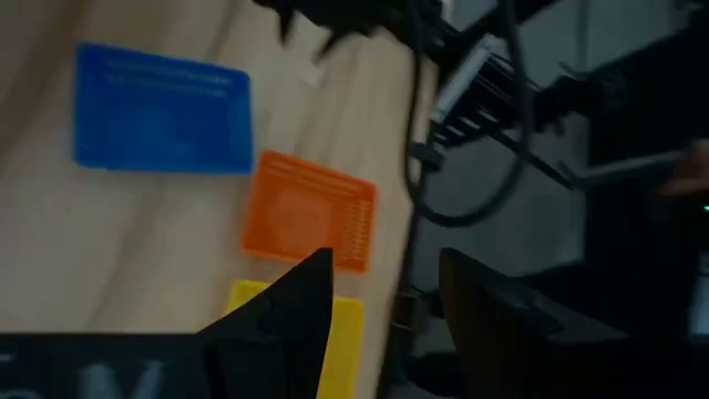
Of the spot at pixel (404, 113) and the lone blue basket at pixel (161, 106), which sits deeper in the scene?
the spot at pixel (404, 113)
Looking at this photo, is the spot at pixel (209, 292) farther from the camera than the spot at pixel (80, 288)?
yes
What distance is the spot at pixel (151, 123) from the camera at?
0.377 meters
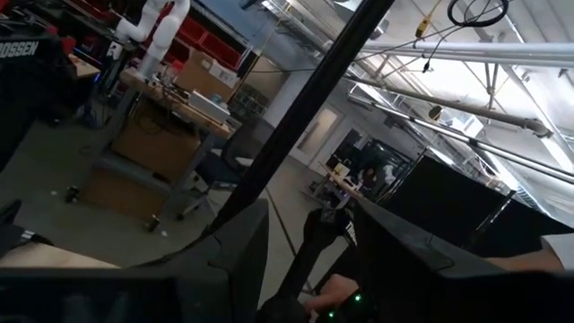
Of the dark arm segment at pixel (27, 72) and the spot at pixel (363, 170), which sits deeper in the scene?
the spot at pixel (363, 170)
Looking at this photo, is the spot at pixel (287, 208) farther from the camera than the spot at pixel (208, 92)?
yes
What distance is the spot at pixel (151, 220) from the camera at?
2.306 meters
